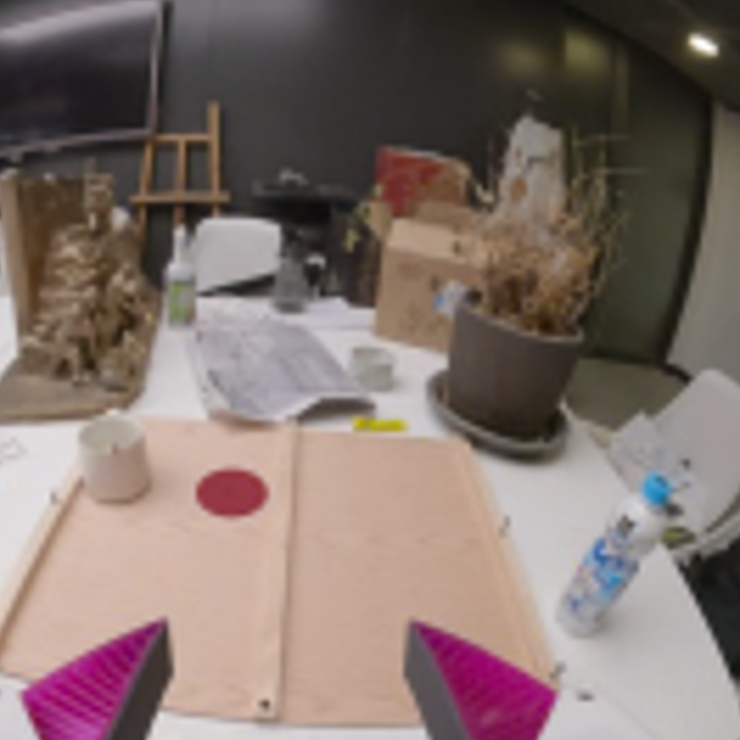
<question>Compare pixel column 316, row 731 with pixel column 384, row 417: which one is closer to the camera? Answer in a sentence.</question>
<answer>Pixel column 316, row 731 is in front.</answer>
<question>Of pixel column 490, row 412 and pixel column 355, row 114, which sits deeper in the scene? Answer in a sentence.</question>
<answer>The farther one is pixel column 355, row 114.</answer>
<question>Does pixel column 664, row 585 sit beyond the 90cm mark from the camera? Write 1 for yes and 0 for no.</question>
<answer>0</answer>
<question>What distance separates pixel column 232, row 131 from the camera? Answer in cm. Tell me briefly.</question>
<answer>Somewhere near 233.9cm.</answer>
